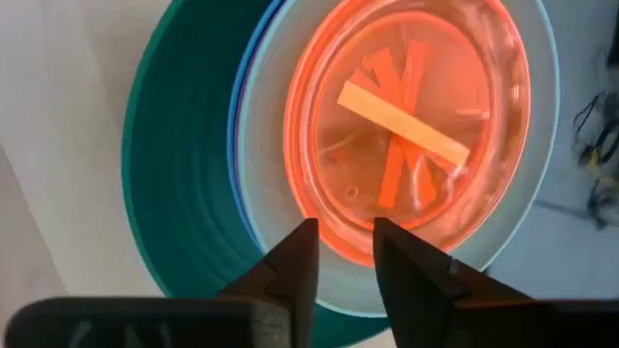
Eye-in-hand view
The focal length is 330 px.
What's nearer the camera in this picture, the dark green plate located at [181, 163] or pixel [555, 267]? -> dark green plate located at [181, 163]
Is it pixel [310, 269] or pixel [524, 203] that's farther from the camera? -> pixel [524, 203]
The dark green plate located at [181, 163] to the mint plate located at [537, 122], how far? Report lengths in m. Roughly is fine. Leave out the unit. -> 0.21
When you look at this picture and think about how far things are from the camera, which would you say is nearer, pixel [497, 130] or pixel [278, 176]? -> pixel [278, 176]
